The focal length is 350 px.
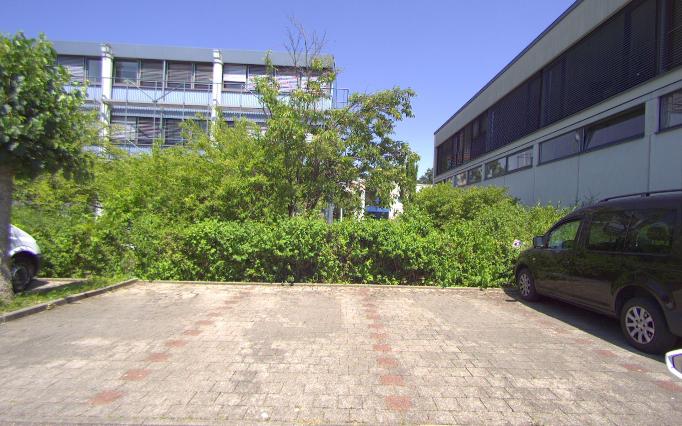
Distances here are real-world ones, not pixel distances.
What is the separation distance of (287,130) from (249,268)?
123 inches

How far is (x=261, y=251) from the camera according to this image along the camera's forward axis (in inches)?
305

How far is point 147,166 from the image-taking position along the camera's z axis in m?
9.74

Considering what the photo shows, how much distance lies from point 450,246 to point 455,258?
1.00 ft

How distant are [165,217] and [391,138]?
7.05 metres

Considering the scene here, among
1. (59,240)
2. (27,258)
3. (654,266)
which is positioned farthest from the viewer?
(59,240)

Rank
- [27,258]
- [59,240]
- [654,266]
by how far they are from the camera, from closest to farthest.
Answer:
1. [654,266]
2. [27,258]
3. [59,240]

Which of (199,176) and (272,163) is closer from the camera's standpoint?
(199,176)

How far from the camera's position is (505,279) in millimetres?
8081

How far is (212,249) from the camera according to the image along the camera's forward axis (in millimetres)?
8049

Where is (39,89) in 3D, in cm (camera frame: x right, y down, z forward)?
(-441, -175, 507)

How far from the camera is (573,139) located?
15233 mm

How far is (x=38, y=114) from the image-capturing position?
4.54m

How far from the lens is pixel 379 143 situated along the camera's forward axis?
449 inches

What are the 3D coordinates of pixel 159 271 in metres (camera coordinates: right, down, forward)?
(-4.07, 1.19, 7.74)

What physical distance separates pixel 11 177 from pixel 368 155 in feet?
27.1

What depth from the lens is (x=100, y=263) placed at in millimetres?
7960

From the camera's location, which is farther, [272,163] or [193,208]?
[272,163]

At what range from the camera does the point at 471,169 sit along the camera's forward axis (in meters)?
24.1

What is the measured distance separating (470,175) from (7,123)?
77.5 feet

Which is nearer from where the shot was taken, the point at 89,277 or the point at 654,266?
the point at 654,266

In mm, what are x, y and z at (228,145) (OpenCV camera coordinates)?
(-3014, -1765, 9150)

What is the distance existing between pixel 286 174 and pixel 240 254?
3.34 metres
